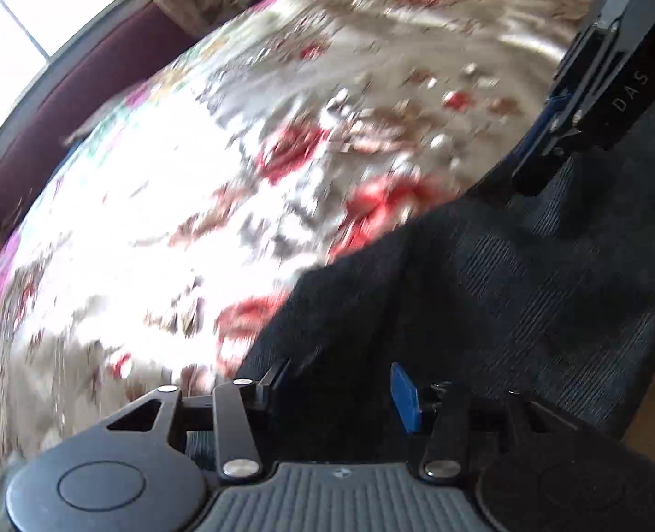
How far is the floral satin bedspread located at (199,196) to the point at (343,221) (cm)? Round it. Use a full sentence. Measured in 3D, the distance from the floral satin bedspread located at (199,196) to the point at (343,221) is 19 cm.
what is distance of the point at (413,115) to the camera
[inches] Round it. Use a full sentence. In this image, the depth of the point at (413,115) is roughly 12 in.
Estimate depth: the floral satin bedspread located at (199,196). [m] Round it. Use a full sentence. The floral satin bedspread located at (199,196) has a depth from the camera of 0.36 m.
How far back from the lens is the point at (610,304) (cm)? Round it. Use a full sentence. The camera sees the point at (610,304) at a depth of 12 cm.
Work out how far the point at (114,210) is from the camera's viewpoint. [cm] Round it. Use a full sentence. From where the picture was taken, the point at (114,210) is about 45 cm away.
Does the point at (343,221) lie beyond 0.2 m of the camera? Yes.
